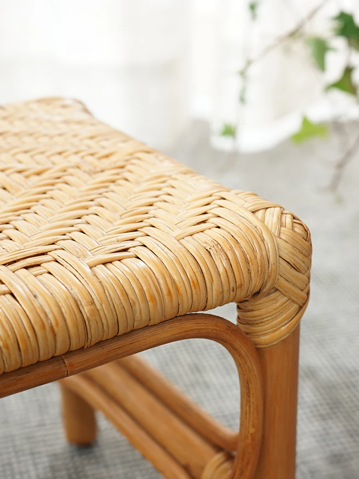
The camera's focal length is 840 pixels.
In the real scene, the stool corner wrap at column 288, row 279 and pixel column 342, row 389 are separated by 31.7 cm, point to point.
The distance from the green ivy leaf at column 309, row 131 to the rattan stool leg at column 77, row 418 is 49.8 cm.
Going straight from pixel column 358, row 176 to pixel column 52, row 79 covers 45.9 cm.
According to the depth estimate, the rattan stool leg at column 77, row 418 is 69.6 cm from the camera.
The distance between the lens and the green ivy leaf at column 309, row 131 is 102.7 cm.
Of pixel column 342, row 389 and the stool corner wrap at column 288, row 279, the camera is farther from pixel column 342, row 389.
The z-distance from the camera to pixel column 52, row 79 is 117.6 cm.
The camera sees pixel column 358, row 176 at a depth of 121.9 cm.
